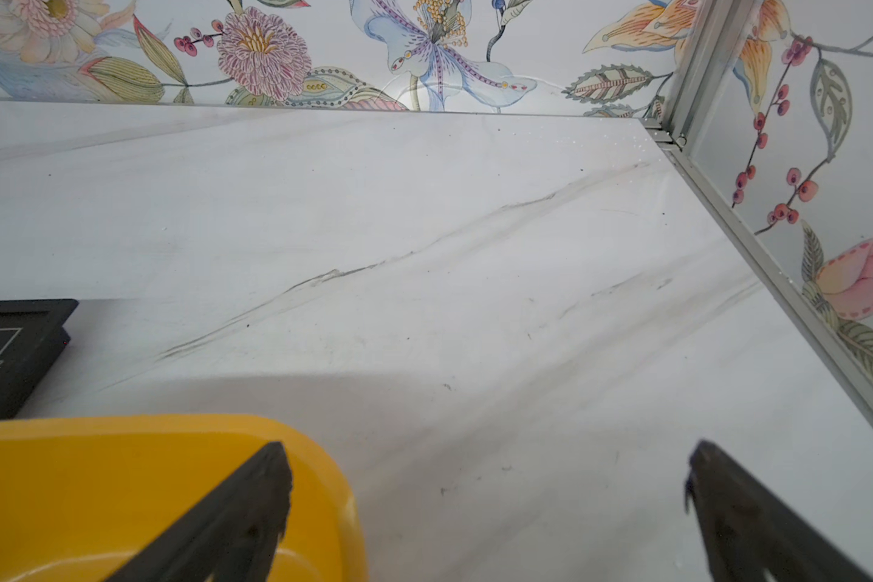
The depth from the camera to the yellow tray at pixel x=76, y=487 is 5.1 inches.
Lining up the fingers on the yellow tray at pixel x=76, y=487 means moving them 5.0 inches left and 1.5 inches down.
